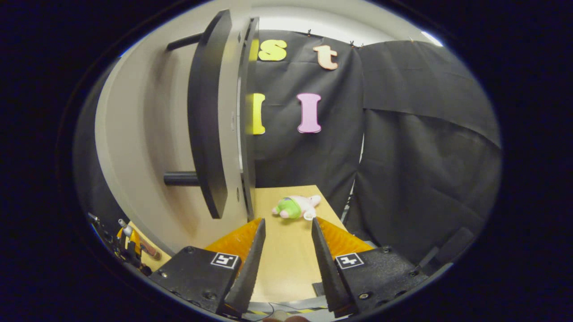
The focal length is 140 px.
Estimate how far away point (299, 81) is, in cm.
76.4
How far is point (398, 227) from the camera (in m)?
0.632
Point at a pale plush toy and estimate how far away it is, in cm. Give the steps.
Position in the image: (295, 206)
Edges: (274, 207), (314, 207)
Span in pixels = 314 - 274 = 40 px
Real span ~ 17.8 cm
Depth = focal length * real span / span in pixels = 140 * 17.8 / 40 = 62.3 cm
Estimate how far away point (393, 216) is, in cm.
68.3
